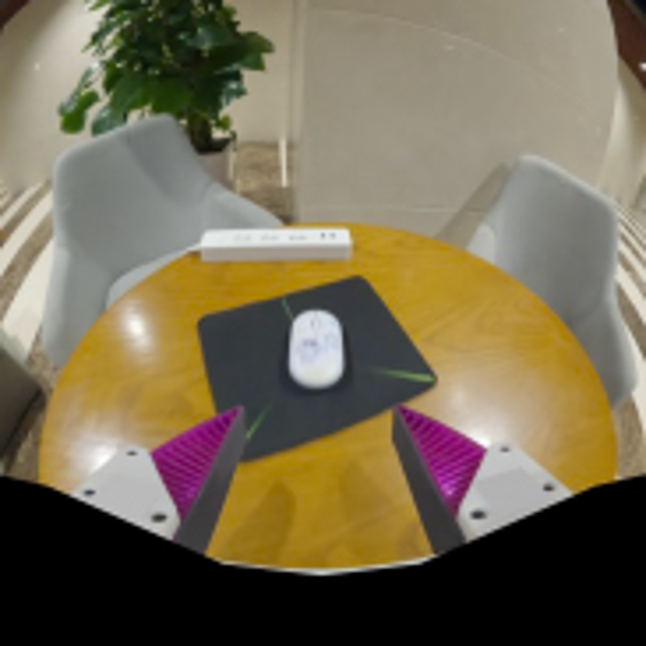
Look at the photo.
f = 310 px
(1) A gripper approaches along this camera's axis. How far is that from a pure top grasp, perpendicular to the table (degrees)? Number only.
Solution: 40
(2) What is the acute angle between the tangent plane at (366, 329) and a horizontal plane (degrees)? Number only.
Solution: 1
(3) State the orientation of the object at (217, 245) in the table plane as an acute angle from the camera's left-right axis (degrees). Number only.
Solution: 3
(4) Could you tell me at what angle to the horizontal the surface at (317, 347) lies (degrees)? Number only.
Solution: 3
